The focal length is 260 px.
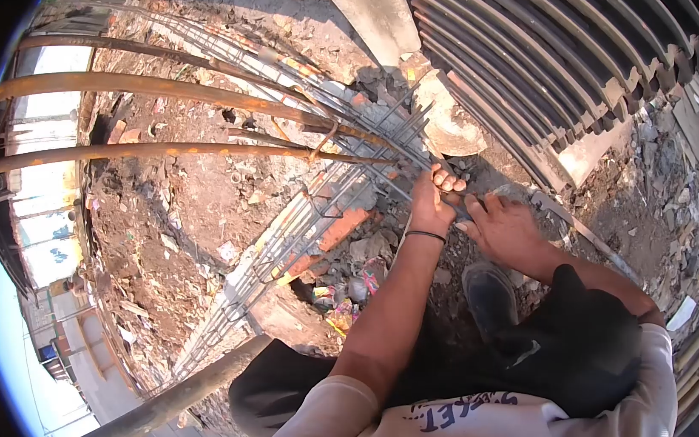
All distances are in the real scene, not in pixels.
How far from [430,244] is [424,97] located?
0.38 metres

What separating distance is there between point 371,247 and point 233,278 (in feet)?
1.69

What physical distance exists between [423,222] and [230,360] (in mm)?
693

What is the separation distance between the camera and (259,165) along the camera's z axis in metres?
0.82

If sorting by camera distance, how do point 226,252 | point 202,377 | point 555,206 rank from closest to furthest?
point 555,206 → point 202,377 → point 226,252

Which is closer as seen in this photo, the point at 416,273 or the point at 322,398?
the point at 322,398

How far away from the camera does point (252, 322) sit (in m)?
0.85

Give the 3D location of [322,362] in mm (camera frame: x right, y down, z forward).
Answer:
(-54, 256, 415)

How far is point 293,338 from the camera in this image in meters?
0.80

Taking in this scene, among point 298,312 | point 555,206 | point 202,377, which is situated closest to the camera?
point 555,206

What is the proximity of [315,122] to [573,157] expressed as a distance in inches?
18.13

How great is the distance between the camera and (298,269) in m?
0.71

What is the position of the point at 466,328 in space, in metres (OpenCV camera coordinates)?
(0.278, 0.269, 0.547)

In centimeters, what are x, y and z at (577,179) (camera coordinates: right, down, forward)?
(42.1, -7.8, 34.3)

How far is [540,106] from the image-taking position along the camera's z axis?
262 mm

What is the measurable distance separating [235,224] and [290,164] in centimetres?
29.2

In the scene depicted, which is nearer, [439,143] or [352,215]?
[439,143]

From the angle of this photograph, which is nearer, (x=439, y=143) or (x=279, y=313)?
(x=439, y=143)

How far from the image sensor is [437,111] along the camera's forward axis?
0.57 meters

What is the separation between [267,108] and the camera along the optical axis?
7.25 inches

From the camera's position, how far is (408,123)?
1.669 feet

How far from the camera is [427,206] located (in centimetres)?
39.9

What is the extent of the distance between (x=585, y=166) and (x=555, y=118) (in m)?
0.20
